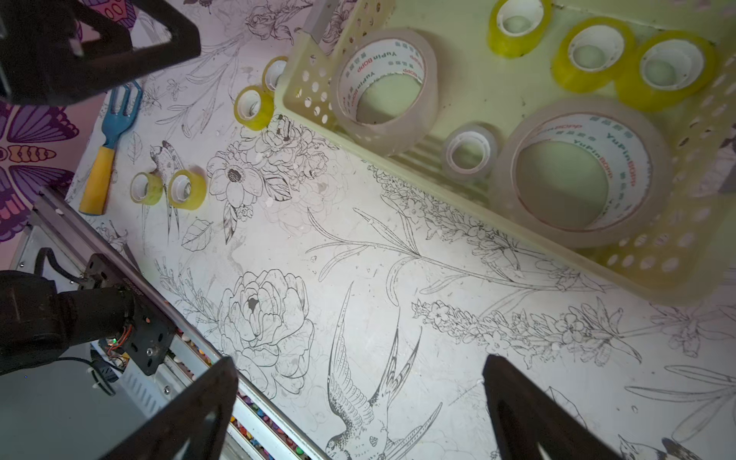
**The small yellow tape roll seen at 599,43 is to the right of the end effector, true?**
Yes.

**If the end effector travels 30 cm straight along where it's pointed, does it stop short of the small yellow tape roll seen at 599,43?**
No.

